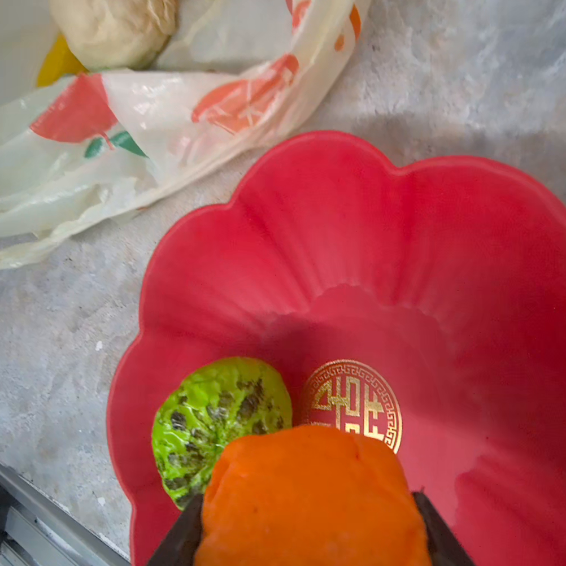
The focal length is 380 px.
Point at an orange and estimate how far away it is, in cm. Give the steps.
Position in the image: (309, 533)
Opposite edges: (201, 518), (422, 518)
Apparent size = 422 - 201 = 221 px
Actual size ~ 4.4 cm
Distance = focal length * actual size / apparent size = 380 * 4.4 / 221 = 7.6 cm
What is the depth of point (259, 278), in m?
0.229
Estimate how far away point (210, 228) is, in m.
0.211
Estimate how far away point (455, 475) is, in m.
0.184
